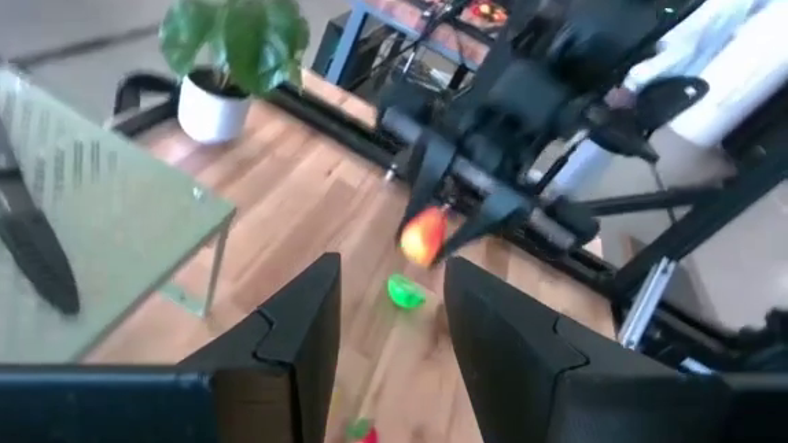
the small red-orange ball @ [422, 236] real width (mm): 29
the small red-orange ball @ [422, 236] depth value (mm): 301
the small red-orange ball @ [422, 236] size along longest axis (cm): 4.1
